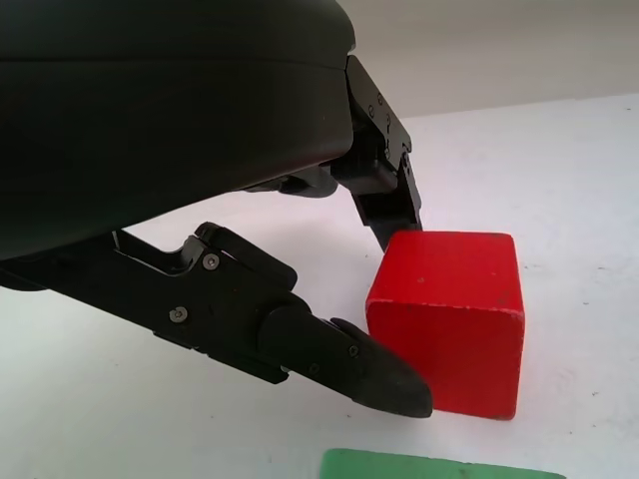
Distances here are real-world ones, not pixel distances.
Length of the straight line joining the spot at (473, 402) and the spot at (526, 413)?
1.8 centimeters
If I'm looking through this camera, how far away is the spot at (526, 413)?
12.8 centimeters
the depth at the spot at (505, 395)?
12.2 centimeters
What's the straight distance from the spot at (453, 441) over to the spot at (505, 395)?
2.3 centimeters
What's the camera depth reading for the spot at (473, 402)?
12.8 centimeters
